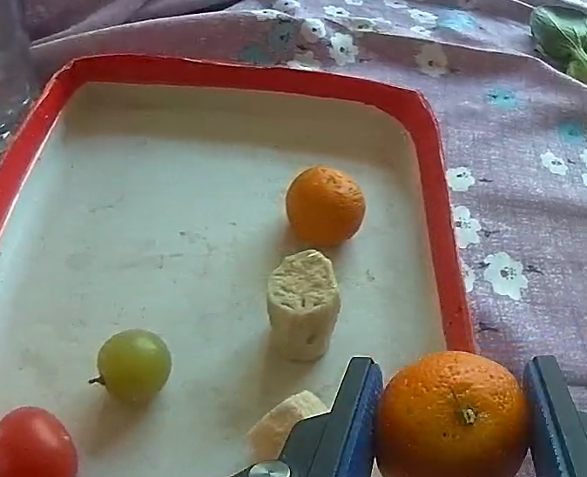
Range to the spot at pixel (529, 59)? Round it.
=> Relative to the camera, the spot at pixel (529, 59) sits at a depth of 0.35 m.
In terms of distance to the camera, which is greater: the spot at pixel (366, 241) or the spot at pixel (167, 364)?
=> Of the spot at pixel (366, 241) and the spot at pixel (167, 364), the camera is farther from the spot at pixel (366, 241).
Where along the depth axis is the spot at pixel (235, 197), counting from the camera? Round it.
=> By my estimate, the spot at pixel (235, 197) is 0.26 m from the camera.
